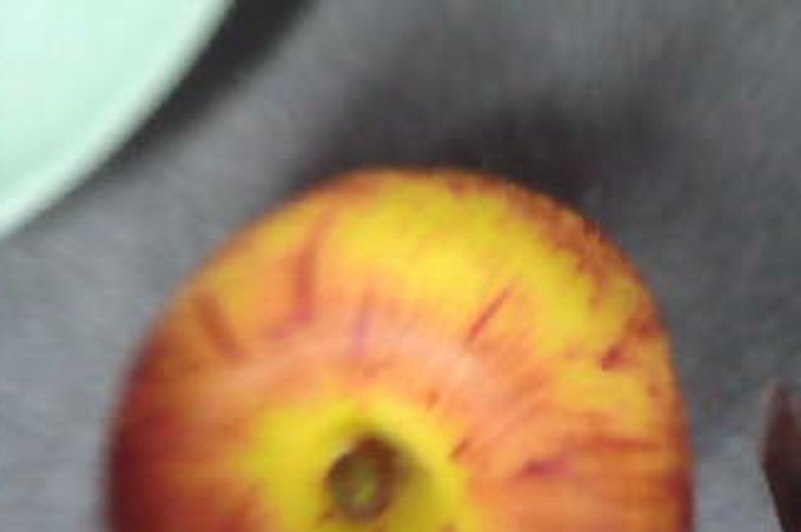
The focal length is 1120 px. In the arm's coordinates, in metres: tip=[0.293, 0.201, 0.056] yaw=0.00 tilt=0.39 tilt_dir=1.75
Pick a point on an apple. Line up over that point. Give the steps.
Apple: at (401, 463)
Going straight down, the gripper lands at: (381, 412)
Gap right in the picture ≈ 0.003 m
Gap up in the picture ≈ -0.002 m
Picture right, in the arm's axes = (cos(yaw), sin(yaw)) = (cos(0.00), sin(0.00)) = (1.000, 0.000)
Picture up, in the arm's axes = (-sin(yaw), cos(yaw)) = (0.000, 1.000)
Move = gap right * picture right + gap up * picture up = 0.003 * (1.000, 0.000) + (-0.002) * (0.000, 1.000) = (0.003, -0.002) m
Target = tip + move = (0.293, 0.201) + (0.003, -0.002) = (0.296, 0.199) m
Length of the move = sqrt(0.003^2 + (-0.002)^2) = 0.004 m
Lined up to begin with (within 0.02 m)? 0.004 < 0.02, so yes
